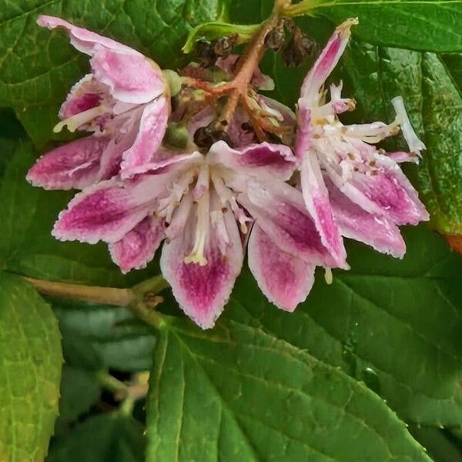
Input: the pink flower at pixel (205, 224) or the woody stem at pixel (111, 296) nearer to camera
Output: pink flower
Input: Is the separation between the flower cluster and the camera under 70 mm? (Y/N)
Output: N.
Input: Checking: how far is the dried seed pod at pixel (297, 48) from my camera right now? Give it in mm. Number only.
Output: 146
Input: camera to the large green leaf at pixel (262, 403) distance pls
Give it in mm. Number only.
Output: 163
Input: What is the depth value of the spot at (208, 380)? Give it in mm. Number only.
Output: 165
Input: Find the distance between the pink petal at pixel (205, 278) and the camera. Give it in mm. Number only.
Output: 151
